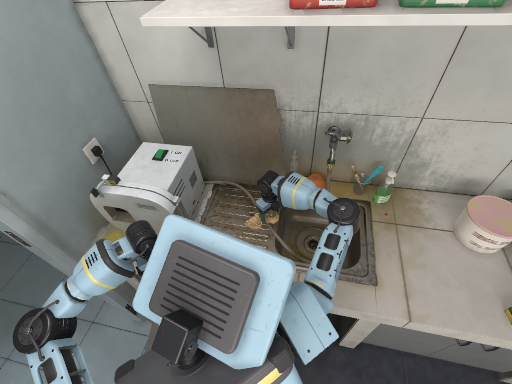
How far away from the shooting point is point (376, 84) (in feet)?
3.153

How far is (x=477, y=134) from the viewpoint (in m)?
1.021

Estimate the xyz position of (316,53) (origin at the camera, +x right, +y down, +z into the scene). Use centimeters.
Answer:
(21.5, -49.2, 92.6)

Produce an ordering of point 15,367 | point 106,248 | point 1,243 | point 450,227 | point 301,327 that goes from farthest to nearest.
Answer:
point 1,243 > point 15,367 > point 450,227 > point 106,248 > point 301,327

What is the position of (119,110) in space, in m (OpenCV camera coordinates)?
(-0.664, -0.397, 1.268)

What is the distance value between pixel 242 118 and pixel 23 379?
196.4cm

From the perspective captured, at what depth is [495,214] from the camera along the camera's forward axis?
1.002m

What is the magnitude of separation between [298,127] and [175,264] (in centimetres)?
85.3

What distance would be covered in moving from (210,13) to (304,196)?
0.575m

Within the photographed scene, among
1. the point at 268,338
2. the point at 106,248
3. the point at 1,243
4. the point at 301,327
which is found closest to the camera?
the point at 268,338

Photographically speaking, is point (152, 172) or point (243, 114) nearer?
point (152, 172)

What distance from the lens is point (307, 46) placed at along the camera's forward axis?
3.002 feet

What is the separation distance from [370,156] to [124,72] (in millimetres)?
1172

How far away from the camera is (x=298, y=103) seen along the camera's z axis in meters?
1.085

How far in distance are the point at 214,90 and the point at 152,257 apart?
79.0 centimetres

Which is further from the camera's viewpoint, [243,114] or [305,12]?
[243,114]

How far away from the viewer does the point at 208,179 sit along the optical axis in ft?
4.708

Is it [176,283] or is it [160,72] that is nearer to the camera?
[176,283]

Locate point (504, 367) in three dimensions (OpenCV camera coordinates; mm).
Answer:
(1222, 863, 1281)

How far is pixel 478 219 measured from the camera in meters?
0.993

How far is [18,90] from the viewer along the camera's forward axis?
0.832 m

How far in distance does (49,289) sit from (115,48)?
1.775m

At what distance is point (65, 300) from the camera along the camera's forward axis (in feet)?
2.092
